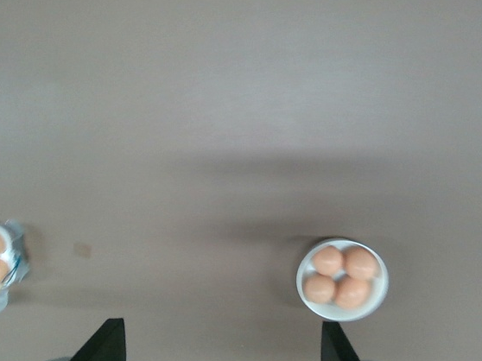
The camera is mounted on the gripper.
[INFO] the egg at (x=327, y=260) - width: 4.0 cm
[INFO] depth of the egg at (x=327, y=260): 44.4 cm
